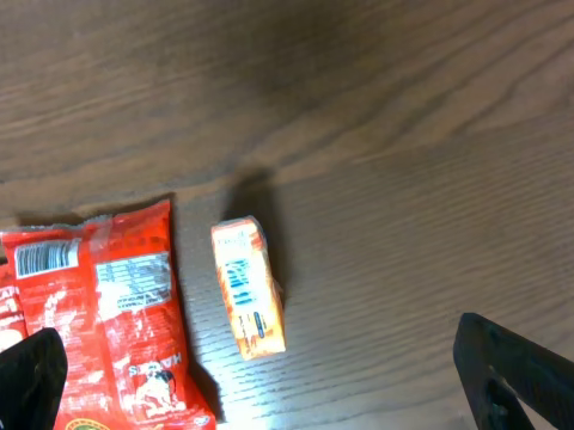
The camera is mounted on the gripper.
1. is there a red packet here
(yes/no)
yes
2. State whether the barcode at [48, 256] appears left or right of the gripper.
left
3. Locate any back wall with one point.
I can't tell, because I don't see any back wall.
